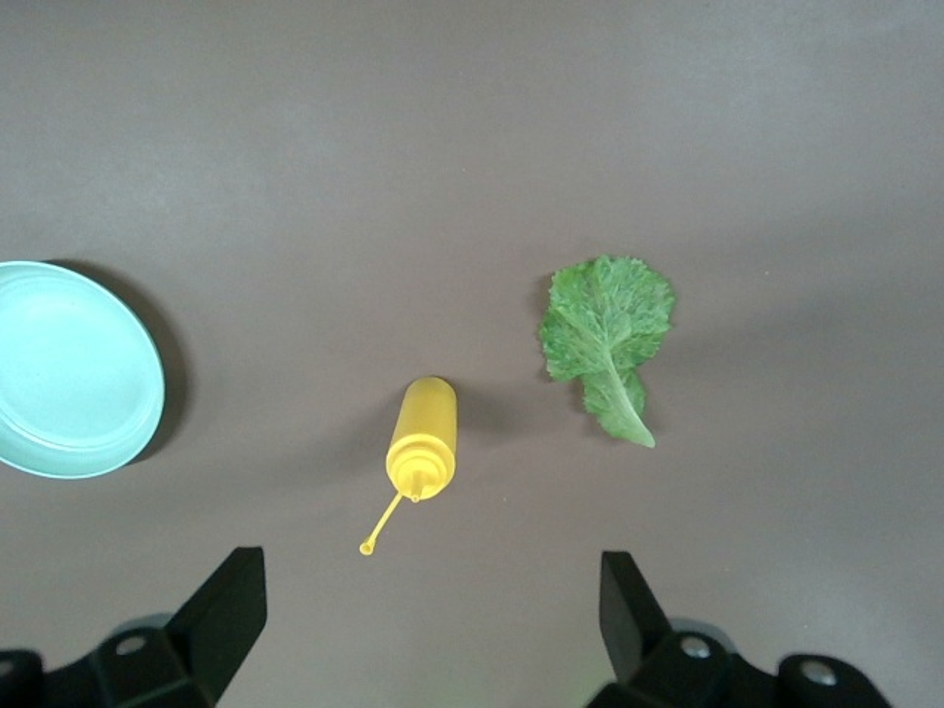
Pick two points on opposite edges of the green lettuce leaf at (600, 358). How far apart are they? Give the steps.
True size ~ 13.8 cm
Edges: (593, 413), (615, 257)
Apparent size = sqrt((615 - 593)**2 + (413 - 257)**2) = 158 px
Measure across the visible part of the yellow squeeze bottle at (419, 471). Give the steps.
True size ~ 4.5 cm
Edges: (386, 462), (450, 480)
Apparent size = sqrt((450 - 386)**2 + (480 - 462)**2) = 66 px
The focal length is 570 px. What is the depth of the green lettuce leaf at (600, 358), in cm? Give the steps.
Distance from the camera = focal length * true size / apparent size = 570 * 13.8 / 158 = 49.8 cm
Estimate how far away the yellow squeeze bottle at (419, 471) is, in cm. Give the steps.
Distance from the camera = focal length * true size / apparent size = 570 * 4.5 / 66 = 38.9 cm
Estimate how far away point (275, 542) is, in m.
0.569
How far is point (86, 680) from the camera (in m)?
0.099
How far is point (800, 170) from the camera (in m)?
0.471
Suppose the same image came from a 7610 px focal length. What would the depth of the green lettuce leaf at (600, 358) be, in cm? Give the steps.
Distance from the camera = focal length * true size / apparent size = 7610 * 13.8 / 158 = 664.7 cm
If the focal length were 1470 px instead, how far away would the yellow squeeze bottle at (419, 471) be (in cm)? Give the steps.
Distance from the camera = focal length * true size / apparent size = 1470 * 4.5 / 66 = 100.2 cm
